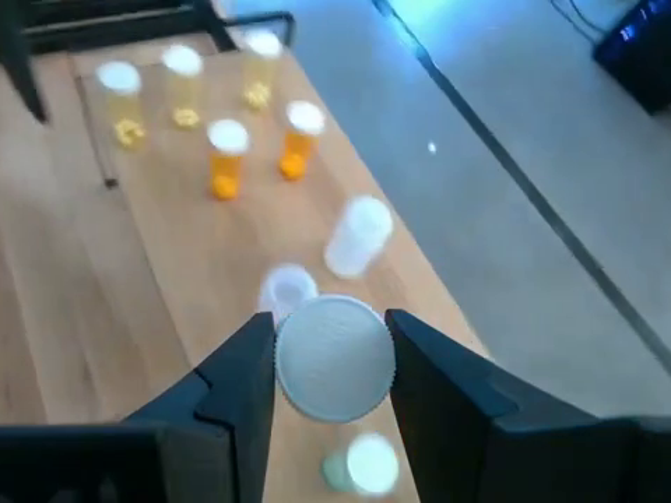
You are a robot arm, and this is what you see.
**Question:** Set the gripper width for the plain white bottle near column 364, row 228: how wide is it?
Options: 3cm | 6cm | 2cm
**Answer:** 3cm

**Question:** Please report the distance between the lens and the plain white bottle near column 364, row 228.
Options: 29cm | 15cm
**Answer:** 29cm

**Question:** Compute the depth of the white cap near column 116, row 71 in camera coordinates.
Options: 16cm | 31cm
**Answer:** 31cm

